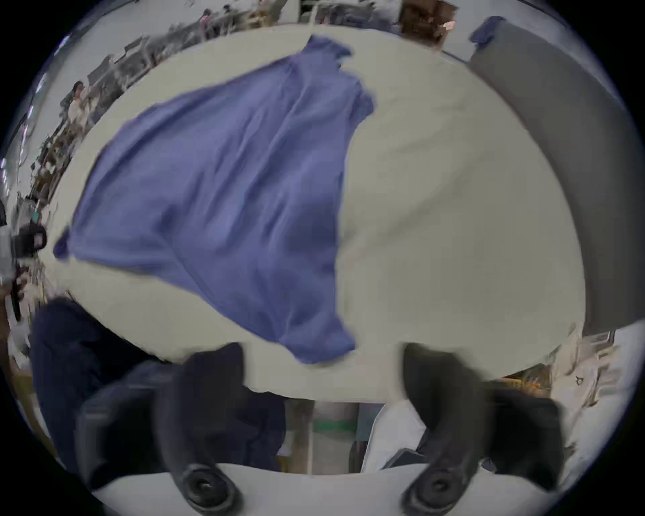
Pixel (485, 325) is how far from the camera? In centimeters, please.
17.4 centimetres.
